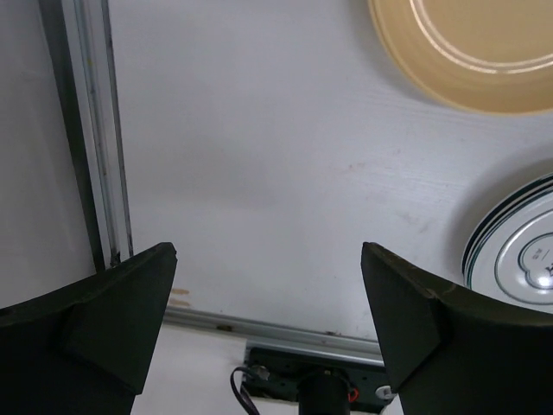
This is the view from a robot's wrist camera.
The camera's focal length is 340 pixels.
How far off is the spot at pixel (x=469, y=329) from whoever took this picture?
0.064 meters.
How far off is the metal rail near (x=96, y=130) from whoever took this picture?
0.332 meters.
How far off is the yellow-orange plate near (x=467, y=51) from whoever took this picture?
0.229 meters.
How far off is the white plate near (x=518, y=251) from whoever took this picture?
0.301 meters.
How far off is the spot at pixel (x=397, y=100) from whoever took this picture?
0.256 meters.
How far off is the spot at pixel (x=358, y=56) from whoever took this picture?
0.242 meters.
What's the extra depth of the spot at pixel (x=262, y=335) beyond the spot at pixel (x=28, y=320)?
0.346 meters.
